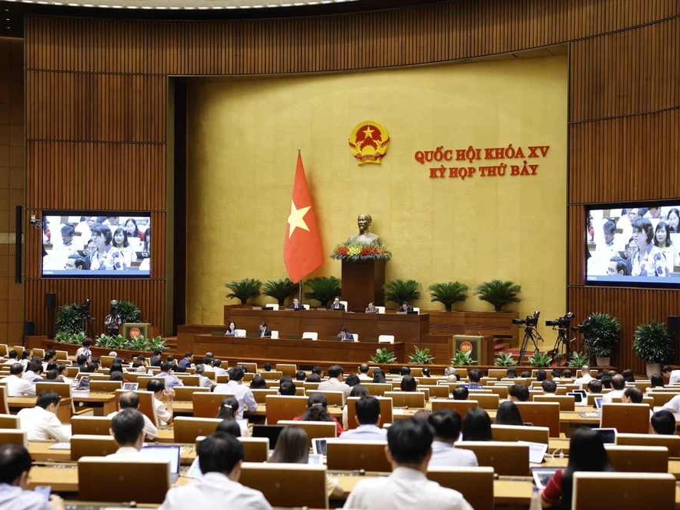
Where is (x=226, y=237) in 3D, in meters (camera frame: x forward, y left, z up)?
(20.83, 3.06, 0.47)

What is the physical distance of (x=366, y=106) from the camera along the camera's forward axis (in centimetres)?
1953

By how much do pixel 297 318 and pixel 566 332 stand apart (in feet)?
18.4

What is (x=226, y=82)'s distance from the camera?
20.9 meters

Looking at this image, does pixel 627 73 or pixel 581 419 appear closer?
pixel 581 419

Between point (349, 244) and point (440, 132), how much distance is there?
351cm

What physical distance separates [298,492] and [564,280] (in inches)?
582

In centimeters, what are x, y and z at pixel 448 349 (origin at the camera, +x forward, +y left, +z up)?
(1484, -208, -180)

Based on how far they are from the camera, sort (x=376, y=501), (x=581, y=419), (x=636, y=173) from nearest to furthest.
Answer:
1. (x=376, y=501)
2. (x=581, y=419)
3. (x=636, y=173)

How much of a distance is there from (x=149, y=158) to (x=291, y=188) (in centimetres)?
369

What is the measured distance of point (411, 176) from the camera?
19.2 meters

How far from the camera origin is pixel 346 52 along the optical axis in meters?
19.4

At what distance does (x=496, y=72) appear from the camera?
18.3m

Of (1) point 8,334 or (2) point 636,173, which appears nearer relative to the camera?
(2) point 636,173

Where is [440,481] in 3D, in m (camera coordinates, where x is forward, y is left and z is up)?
(3.63, -0.47, -1.06)

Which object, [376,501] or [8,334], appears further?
[8,334]

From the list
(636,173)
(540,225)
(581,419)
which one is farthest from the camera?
(540,225)

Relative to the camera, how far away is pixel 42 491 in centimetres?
364

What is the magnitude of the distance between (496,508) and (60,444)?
9.66 ft

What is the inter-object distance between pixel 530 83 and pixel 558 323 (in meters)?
6.36

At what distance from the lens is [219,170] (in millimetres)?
20849

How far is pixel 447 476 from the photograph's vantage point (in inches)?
143

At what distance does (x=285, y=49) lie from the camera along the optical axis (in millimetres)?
19721
